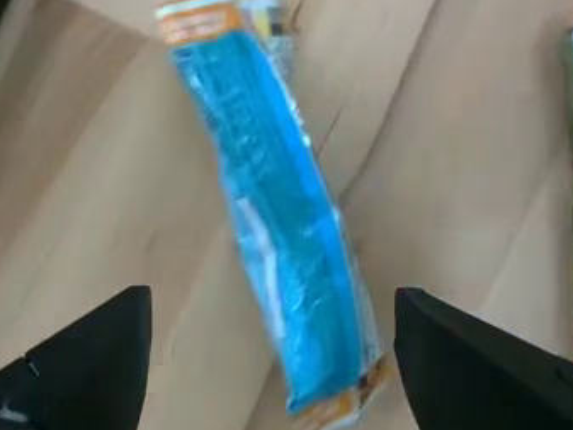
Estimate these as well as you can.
[request] Compute the depth of the point at column 493, row 136 in camera coordinates.
[reply] The depth is 184 millimetres.
[request] What is the direct line distance between the point at column 493, row 136 and the point at column 124, row 102?
[reply] About 120 millimetres apart.
[request] distance camera the point at column 141, row 41
[reply] That's 176 millimetres.
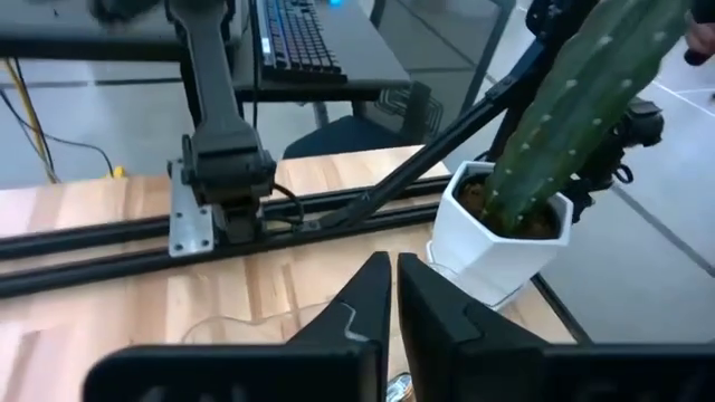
[request] Compute the depth of the point at column 97, row 113 in camera coordinates.
[reply] The depth is 1974 millimetres.
[request] What is the direct line distance between the point at column 98, row 236 and the point at column 97, row 113?
[reply] About 1986 millimetres apart.
[request] distance camera the point at column 98, row 236
[reply] That's 435 millimetres.
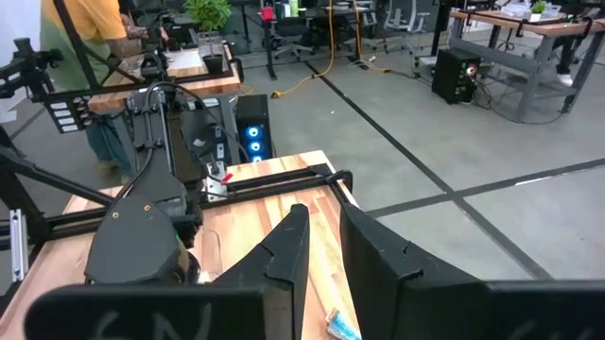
[request] Compute the depth of the point at column 355, row 270 in camera coordinates.
[reply] The depth is 88 millimetres.
[request] What is the direct line distance between the point at column 385, row 72 and the point at column 157, row 188?
[reply] About 4573 millimetres apart.
[request] distance camera the point at column 385, row 72
[reply] That's 4471 millimetres.
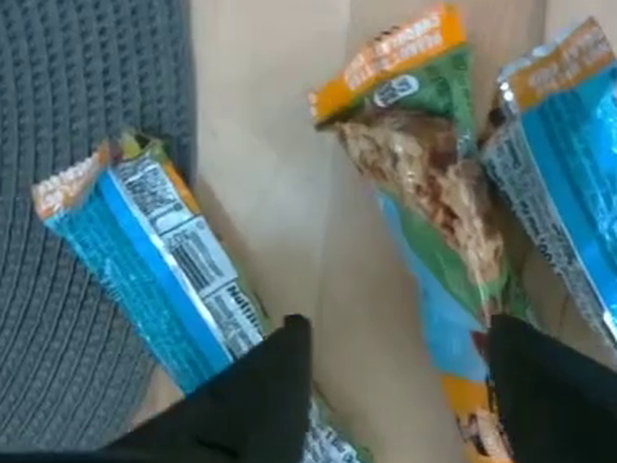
[request] Compute the depth of the point at column 481, row 449 in camera coordinates.
[reply] The depth is 131 millimetres.
[request] What is the direct line distance between the point at column 443, row 123 and the point at column 315, row 240?
[reply] About 50 millimetres apart.
[request] distance camera the point at column 235, row 392
[reply] That's 72 millimetres.
